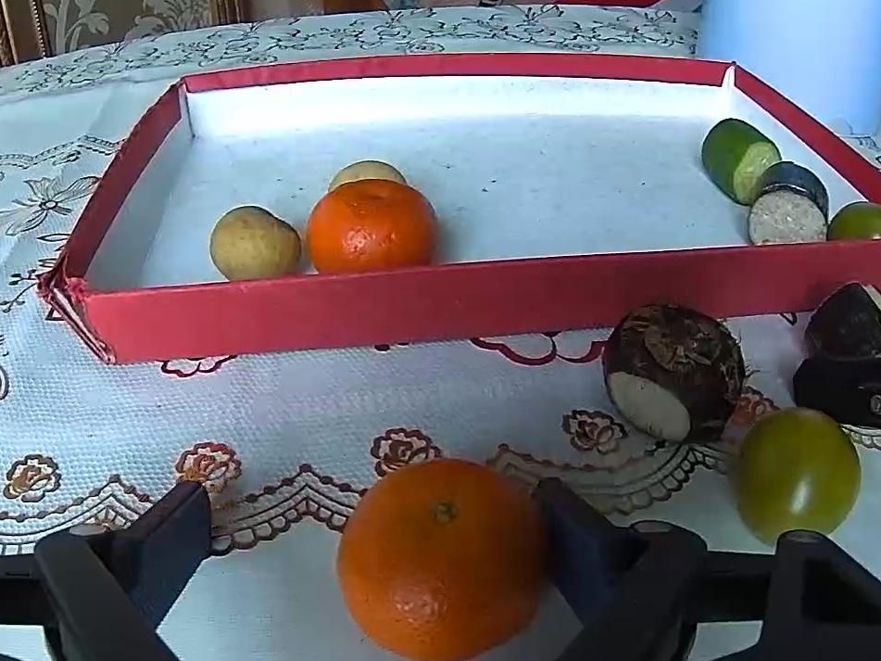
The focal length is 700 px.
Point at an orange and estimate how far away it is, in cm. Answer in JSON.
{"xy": [441, 557], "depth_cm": 11.7}
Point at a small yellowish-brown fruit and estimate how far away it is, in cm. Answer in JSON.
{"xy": [250, 243], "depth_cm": 22.4}
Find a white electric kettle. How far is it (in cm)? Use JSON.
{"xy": [806, 0], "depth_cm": 33.3}
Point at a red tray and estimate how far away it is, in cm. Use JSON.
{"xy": [590, 143], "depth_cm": 32.6}
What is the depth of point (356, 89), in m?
0.347
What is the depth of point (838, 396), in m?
0.165
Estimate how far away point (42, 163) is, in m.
0.354
